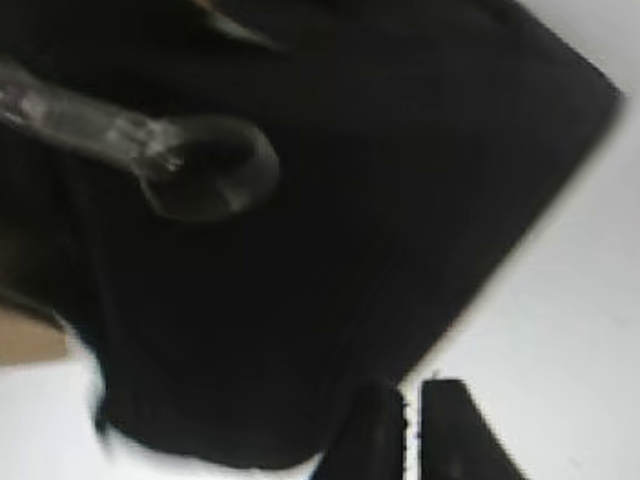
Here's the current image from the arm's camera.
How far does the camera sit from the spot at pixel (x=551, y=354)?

30.5 centimetres

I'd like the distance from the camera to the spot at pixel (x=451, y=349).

31.3 centimetres

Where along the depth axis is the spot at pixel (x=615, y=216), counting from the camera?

29.8 centimetres

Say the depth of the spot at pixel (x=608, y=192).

29.8 centimetres

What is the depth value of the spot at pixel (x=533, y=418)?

30.7 centimetres

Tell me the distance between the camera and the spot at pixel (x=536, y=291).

30.6 centimetres

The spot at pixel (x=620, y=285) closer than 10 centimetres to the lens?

No

